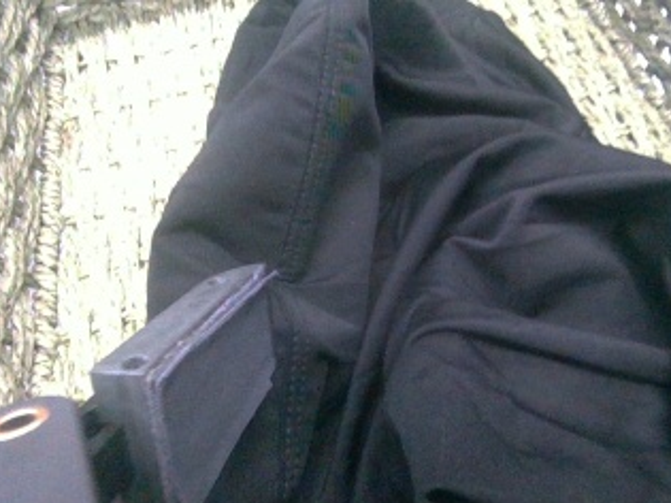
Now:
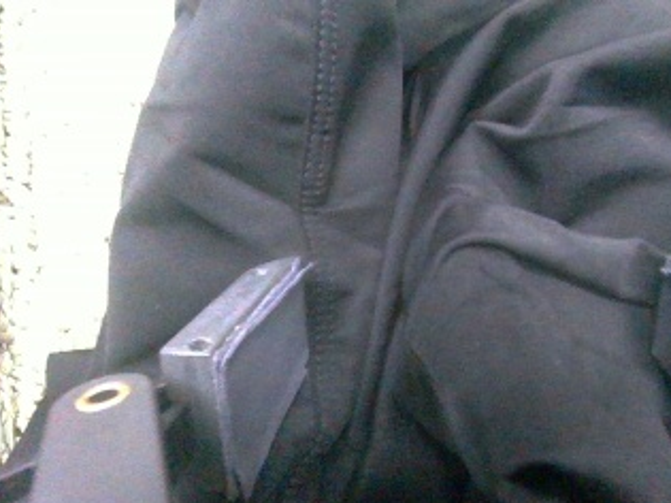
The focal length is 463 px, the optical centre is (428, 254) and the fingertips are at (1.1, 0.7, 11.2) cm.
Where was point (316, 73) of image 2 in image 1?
[303, 175]
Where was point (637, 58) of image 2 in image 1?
[578, 192]
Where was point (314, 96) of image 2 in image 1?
[298, 192]
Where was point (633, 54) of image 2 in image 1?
[574, 188]
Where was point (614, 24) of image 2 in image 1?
[560, 164]
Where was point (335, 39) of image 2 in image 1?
[323, 152]
